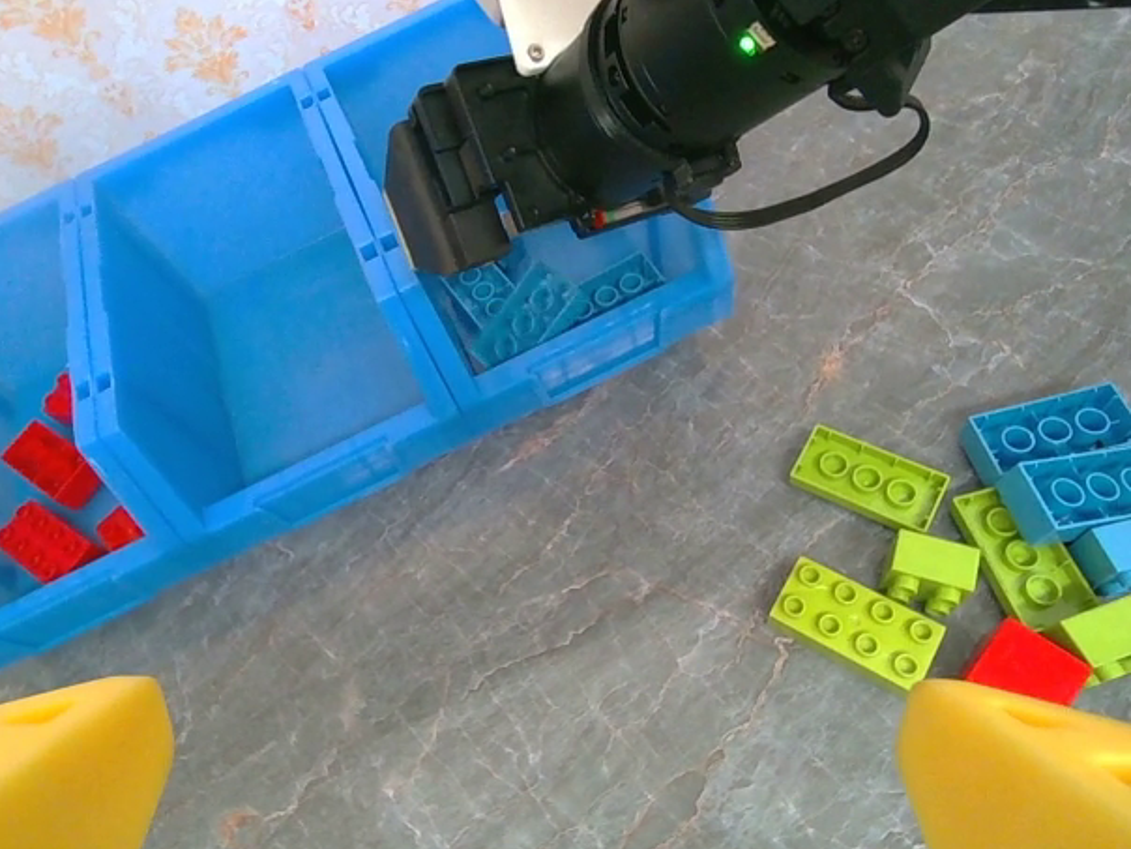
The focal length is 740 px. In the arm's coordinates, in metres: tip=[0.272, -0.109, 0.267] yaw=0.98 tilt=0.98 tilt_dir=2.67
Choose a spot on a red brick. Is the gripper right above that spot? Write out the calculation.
Red brick: at (1027, 660)
Where the gripper would land: (650, 812)
Error right in the image ≈ 0.149 m
Error up in the image ≈ 0.048 m
Image right, in the arm's axes = (cos(yaw), sin(yaw)) = (cos(0.98), sin(0.98)) = (0.557, 0.830)
Image up, in the arm's axes = (-sin(yaw), cos(yaw)) = (-0.830, 0.557)
Move = error right × image right + error up × image up = 0.149 × (0.557, 0.830) + 0.048 × (-0.830, 0.557) = (0.043, 0.150) m
Target = tip + move = (0.272, -0.109) + (0.043, 0.150) = (0.315, 0.041) m
Distance to move = √(0.043² + 0.150²) = 0.156 m
Lined up (within 0.02 m)? 0.156 ≥ 0.02, so no
